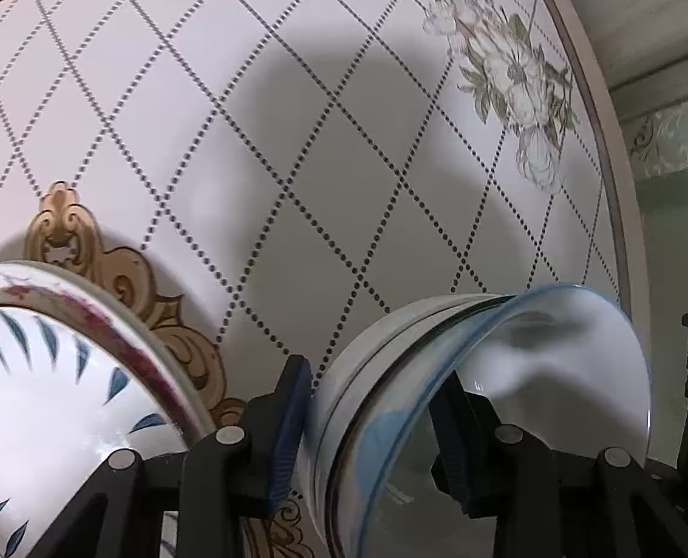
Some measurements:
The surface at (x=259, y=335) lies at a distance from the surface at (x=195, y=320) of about 4 centimeters.
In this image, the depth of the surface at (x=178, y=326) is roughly 18 centimeters.
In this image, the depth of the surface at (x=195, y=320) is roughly 18 centimeters.
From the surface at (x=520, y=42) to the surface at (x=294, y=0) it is 19 centimeters.
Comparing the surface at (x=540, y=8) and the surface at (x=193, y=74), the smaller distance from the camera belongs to the surface at (x=193, y=74).
